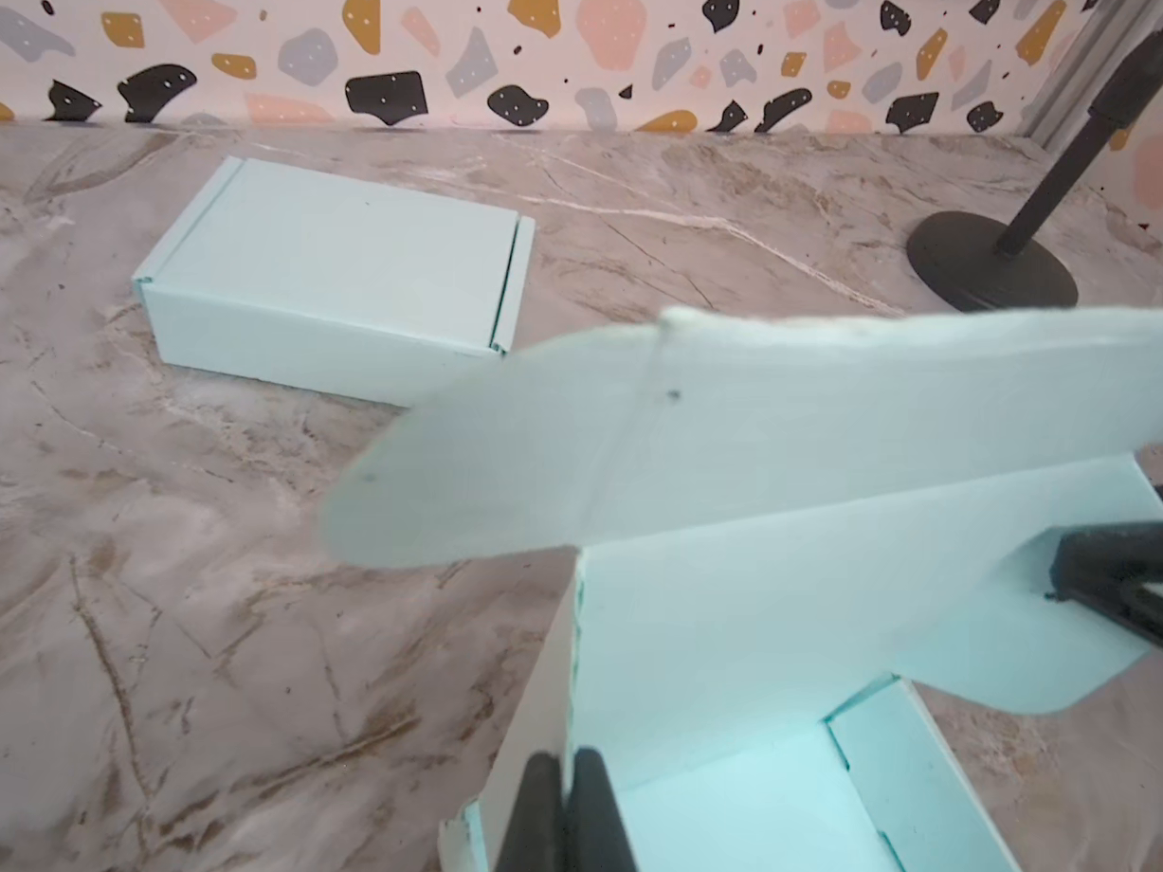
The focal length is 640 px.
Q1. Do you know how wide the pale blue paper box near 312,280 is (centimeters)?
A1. 10.7 cm

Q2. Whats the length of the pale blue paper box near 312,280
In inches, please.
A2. 6.2 in

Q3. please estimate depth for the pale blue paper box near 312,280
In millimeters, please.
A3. 280 mm

